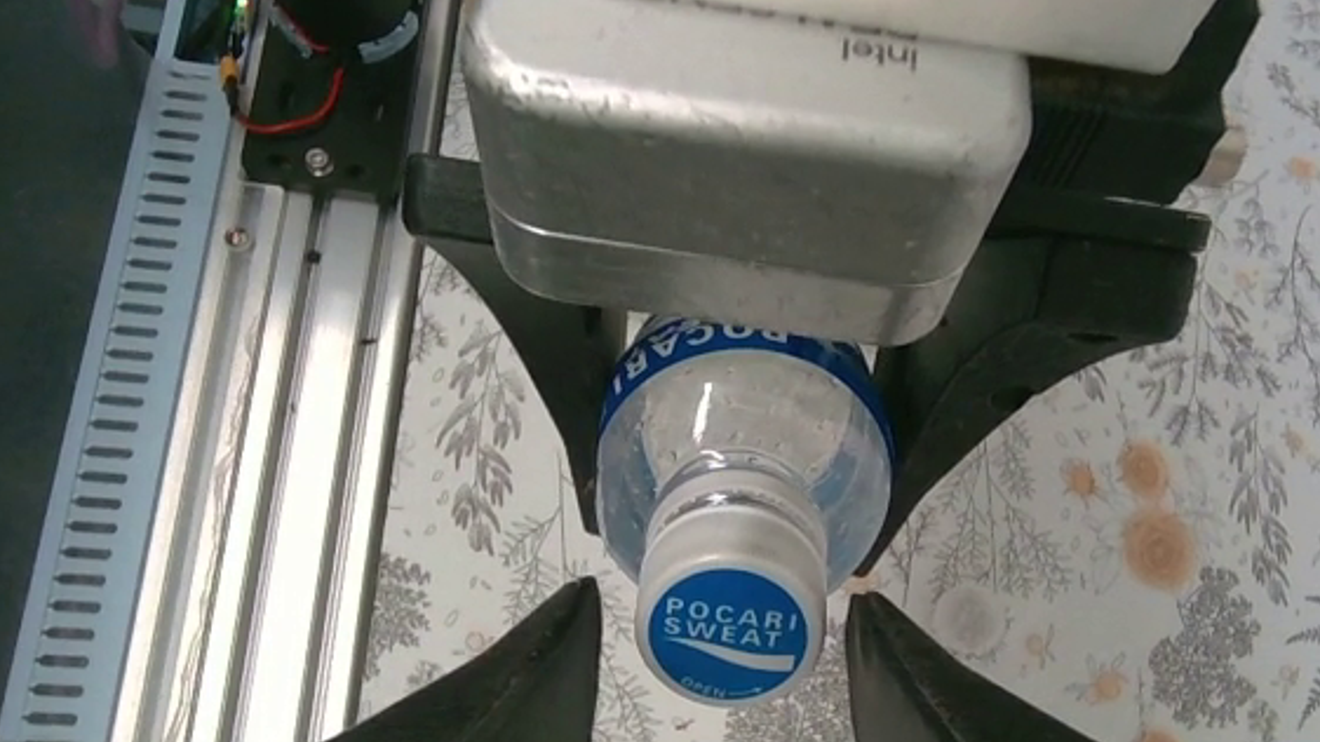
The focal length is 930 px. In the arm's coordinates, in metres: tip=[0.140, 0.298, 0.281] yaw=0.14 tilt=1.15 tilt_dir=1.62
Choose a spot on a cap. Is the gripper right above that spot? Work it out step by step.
Cap: pixel (729, 614)
Where the gripper would land: (721, 610)
Gap right in the picture: about -0.001 m
Gap up in the picture: about -0.002 m
Picture right, in the arm's axes = (cos(yaw), sin(yaw)) = (cos(0.14), sin(0.14)) = (0.990, 0.140)
Picture up, in the arm's axes = (-sin(yaw), cos(yaw)) = (-0.140, 0.990)
Move = gap right * picture right + gap up * picture up = -0.001 * (0.990, 0.140) + (-0.002) * (-0.140, 0.990) = (-0.001, -0.002) m
New position = tip + move = (0.140, 0.298) + (-0.001, -0.002) = (0.139, 0.296) m
Distance to move = sqrt((-0.001)^2 + (-0.002)^2) = 0.002 m
Lined up (within 0.02 m)? 0.002 < 0.02, so yes
